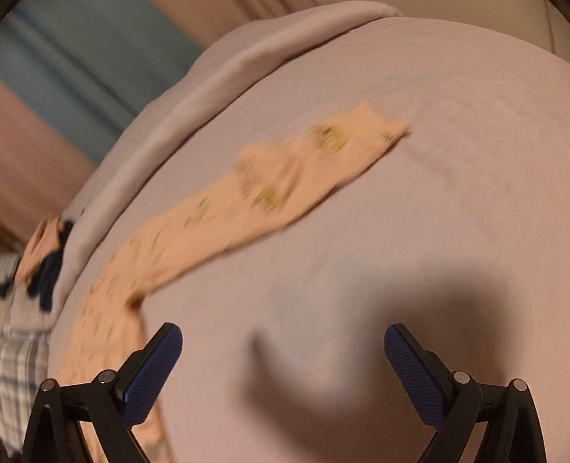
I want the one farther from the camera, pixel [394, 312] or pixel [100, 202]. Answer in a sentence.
The more distant is pixel [100, 202].
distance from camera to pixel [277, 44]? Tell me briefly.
0.349 m from the camera.
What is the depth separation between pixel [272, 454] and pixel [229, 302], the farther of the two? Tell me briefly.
Roughly 0.067 m farther from the camera.
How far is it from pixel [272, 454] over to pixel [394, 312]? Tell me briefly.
~0.095 m
